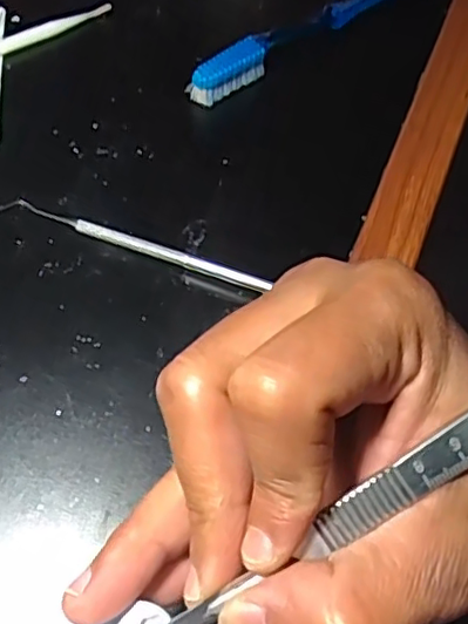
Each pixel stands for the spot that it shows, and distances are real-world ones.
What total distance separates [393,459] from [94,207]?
168 millimetres

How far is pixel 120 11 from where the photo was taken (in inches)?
13.53

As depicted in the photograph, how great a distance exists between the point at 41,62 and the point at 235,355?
22.0cm

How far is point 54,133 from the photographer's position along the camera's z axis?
1.002 feet

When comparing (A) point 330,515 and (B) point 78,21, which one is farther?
(B) point 78,21

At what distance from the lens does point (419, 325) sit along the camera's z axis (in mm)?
166

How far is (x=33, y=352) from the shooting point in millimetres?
255

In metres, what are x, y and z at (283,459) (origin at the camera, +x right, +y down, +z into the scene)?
(0.010, 0.032, 0.151)

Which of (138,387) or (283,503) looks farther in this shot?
(138,387)

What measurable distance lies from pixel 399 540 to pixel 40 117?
0.24 m

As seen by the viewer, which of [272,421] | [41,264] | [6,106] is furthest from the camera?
[6,106]

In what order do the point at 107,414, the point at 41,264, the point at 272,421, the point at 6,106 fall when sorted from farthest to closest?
the point at 6,106, the point at 41,264, the point at 107,414, the point at 272,421

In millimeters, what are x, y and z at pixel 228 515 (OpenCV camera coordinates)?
(-1, 47, 163)

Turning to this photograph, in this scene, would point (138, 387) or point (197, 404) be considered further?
point (138, 387)

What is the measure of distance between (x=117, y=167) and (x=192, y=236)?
4.8cm

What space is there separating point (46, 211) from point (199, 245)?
0.06 m

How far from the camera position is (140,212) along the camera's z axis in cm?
28.5

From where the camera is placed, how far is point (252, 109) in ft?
1.09

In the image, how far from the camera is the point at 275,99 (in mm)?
335

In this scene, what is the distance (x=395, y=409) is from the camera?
0.554 feet

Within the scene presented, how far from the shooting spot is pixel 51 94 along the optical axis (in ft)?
1.03

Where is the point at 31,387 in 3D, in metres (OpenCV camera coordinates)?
(-0.073, 0.027, 0.248)
